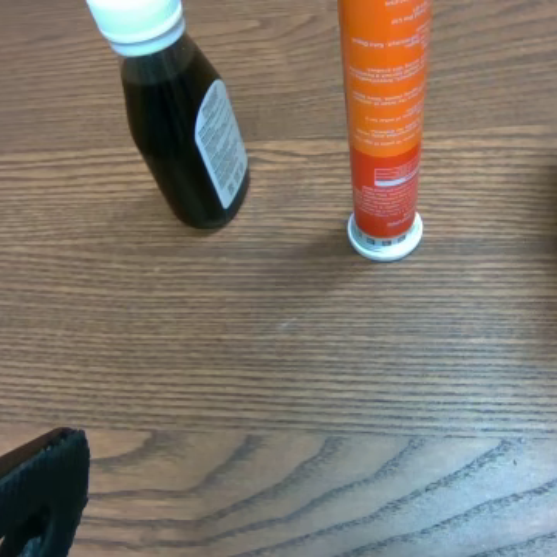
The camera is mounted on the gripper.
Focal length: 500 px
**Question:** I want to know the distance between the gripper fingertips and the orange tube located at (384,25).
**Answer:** My estimate: 0.113 m.

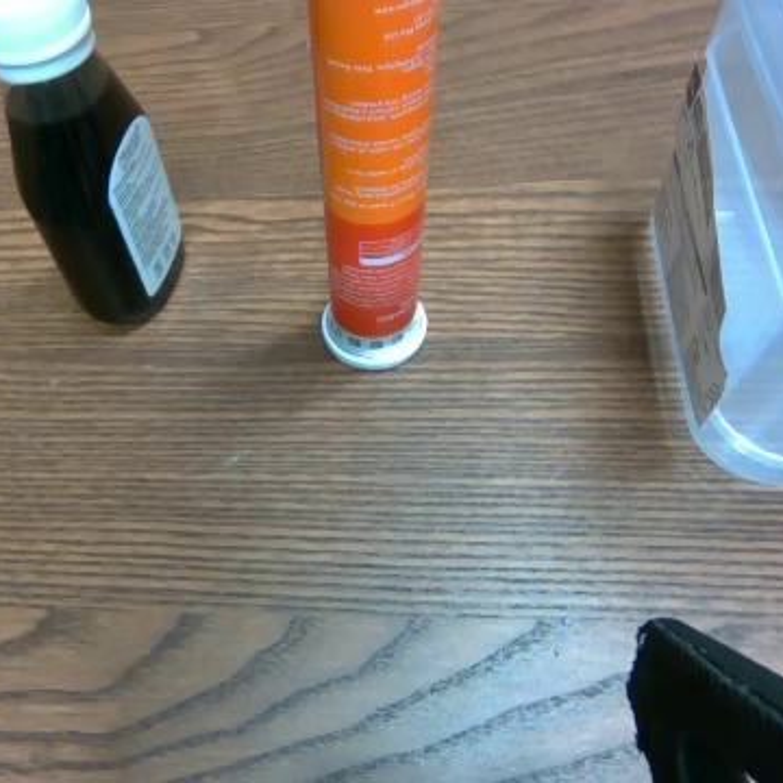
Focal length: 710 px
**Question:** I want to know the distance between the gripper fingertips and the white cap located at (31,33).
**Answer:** My estimate: 0.153 m.

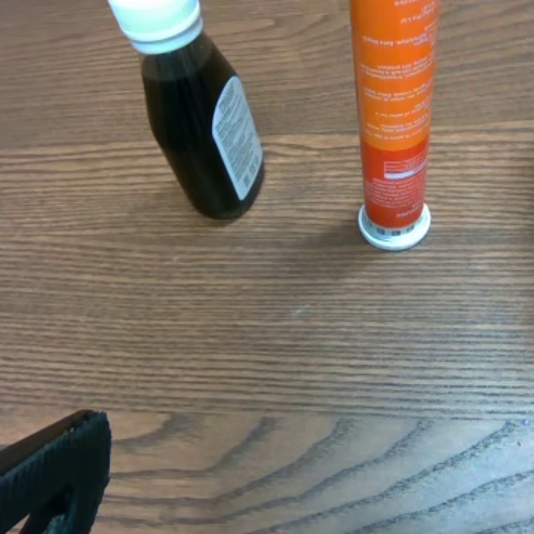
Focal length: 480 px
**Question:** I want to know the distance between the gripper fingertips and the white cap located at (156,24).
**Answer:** My estimate: 0.154 m.

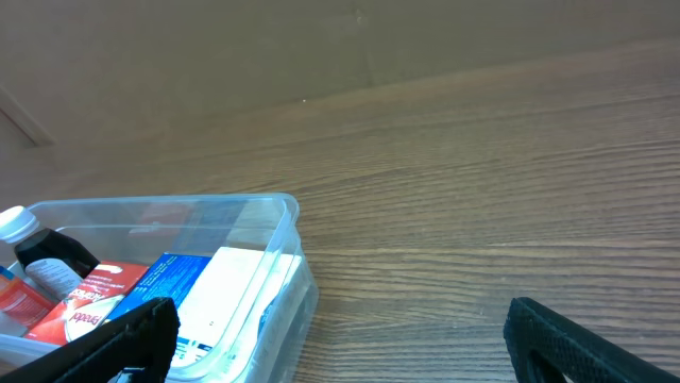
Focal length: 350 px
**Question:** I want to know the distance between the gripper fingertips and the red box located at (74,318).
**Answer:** My estimate: 0.314 m.

